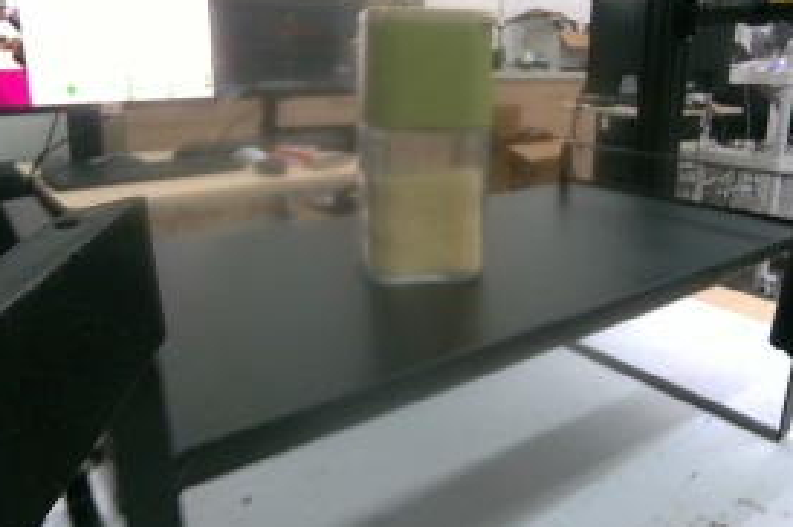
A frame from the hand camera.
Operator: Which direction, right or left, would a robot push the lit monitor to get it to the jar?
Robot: right
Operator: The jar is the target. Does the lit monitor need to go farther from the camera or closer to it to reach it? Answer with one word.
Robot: closer
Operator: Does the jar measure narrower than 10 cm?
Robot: yes
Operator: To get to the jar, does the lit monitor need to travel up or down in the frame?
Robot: down
